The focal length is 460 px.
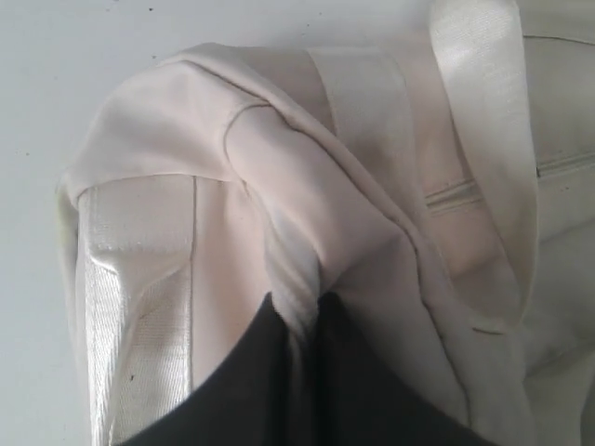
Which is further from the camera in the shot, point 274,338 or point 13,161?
point 13,161

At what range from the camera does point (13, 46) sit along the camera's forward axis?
204mm

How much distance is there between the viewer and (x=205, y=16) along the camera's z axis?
0.741ft

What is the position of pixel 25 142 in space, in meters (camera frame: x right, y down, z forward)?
(-0.114, -0.025, 0.196)

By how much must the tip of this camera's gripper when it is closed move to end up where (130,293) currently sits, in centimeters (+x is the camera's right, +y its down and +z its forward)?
(-5.2, -0.4, 2.2)

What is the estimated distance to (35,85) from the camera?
0.202 metres

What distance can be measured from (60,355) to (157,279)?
7.7cm

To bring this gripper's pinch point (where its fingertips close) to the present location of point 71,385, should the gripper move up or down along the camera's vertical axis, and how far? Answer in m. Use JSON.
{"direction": "down", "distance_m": 0.042}

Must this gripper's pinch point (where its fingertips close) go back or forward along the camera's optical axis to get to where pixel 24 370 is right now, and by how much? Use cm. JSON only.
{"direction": "forward", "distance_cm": 6.1}

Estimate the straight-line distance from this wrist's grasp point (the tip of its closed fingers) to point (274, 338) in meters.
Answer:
0.030

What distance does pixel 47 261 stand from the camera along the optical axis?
0.190 m

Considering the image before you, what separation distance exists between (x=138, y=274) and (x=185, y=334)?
24 mm

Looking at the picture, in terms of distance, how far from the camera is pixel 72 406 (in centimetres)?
18.6

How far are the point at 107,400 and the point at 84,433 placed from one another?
6.3 cm

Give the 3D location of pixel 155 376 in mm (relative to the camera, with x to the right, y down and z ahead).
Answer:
(-44, 55, 144)

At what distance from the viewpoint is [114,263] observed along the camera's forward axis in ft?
0.472

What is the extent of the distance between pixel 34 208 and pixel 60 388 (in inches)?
2.91

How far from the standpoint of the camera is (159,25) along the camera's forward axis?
0.220 metres

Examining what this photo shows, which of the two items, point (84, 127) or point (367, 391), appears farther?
point (84, 127)

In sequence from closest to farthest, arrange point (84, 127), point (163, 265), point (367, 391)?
1. point (367, 391)
2. point (163, 265)
3. point (84, 127)

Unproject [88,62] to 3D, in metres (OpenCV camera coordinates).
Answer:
(-0.094, -0.063, 0.210)

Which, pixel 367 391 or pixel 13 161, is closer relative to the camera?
pixel 367 391

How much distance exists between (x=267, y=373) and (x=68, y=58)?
0.187m

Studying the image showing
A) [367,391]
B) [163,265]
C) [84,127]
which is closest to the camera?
[367,391]

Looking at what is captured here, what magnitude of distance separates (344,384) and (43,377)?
158mm

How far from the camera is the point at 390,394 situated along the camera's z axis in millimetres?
73

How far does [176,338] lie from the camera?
0.145 meters
